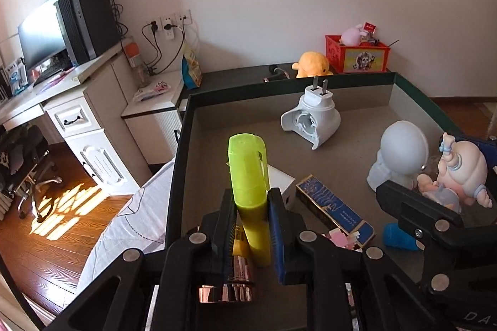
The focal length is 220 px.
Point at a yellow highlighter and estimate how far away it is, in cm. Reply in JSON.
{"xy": [247, 150], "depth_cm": 9.9}
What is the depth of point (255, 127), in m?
0.264
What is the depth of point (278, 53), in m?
1.180
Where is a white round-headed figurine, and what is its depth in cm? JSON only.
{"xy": [403, 153], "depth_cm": 14.1}
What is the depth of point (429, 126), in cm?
19.6
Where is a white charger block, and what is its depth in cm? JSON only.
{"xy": [314, 119], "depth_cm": 21.6}
